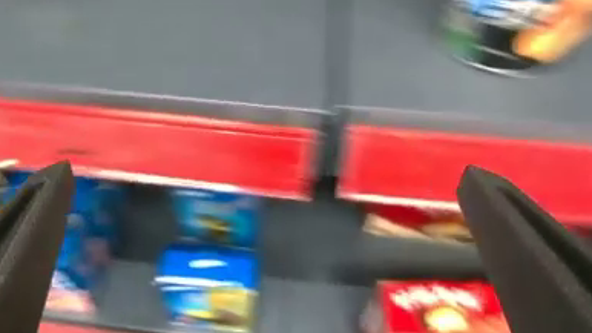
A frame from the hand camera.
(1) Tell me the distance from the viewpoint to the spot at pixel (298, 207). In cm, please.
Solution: about 72.7cm
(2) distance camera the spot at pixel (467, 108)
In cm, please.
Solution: about 26.9cm
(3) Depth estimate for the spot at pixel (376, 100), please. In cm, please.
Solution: about 26.9cm
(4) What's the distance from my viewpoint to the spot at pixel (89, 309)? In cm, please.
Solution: about 61.0cm
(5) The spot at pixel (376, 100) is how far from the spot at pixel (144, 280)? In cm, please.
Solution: about 48.9cm
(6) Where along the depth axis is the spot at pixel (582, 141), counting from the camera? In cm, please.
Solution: about 26.2cm
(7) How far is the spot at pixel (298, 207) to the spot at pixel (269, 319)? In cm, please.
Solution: about 16.9cm
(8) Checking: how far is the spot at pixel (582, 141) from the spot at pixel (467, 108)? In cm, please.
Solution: about 5.5cm
